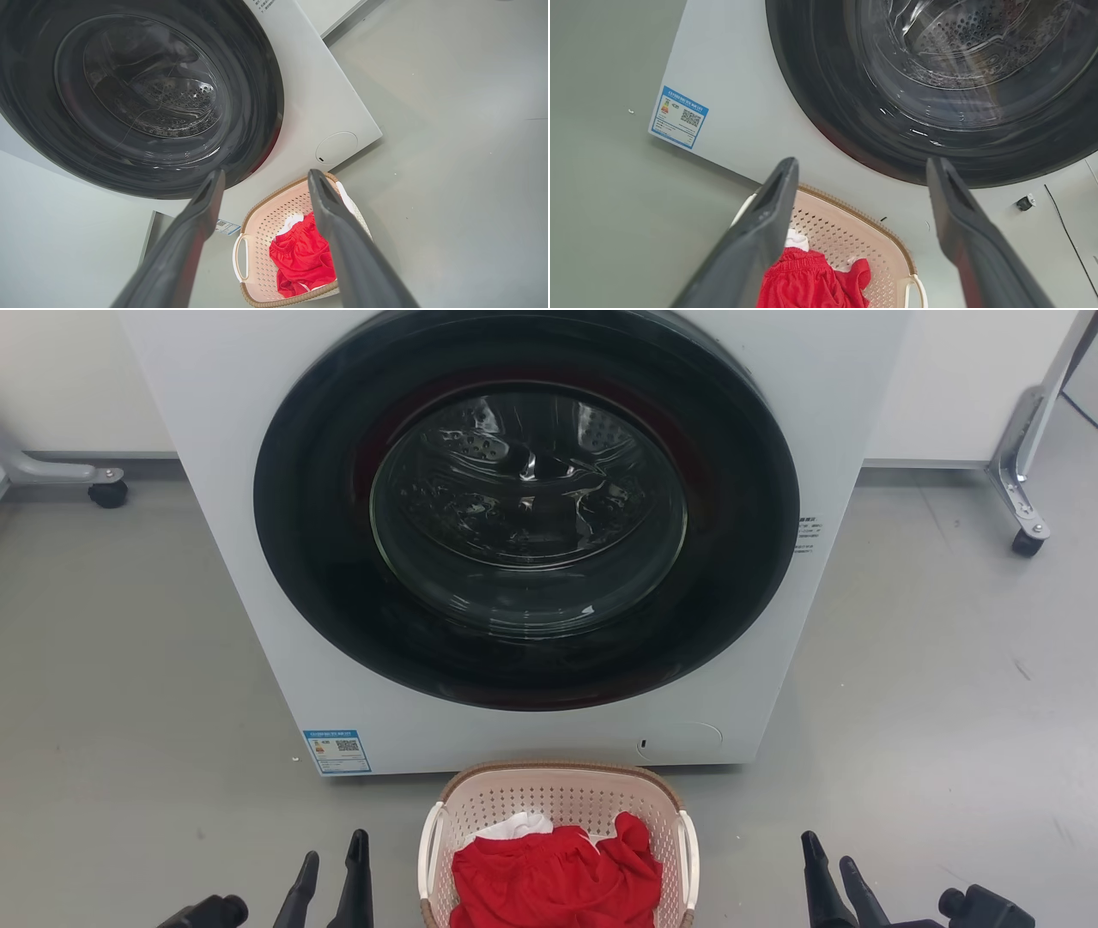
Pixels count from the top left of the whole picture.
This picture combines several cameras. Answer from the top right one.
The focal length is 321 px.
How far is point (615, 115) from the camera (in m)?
0.539
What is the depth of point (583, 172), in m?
0.457
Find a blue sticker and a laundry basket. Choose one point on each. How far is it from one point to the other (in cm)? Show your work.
Blue sticker: pixel (678, 117), depth ≈ 50.1 cm
Laundry basket: pixel (889, 274), depth ≈ 54.1 cm
Offset in the image plane ≈ 42.7 cm
Depth offset = 54.1 − 50.1 = 4.0 cm
Straight-line distance = √(offset in the image plane² + depth offset²) = √(42.7² + 4.0²) = 42.9 cm
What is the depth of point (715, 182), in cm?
57.9
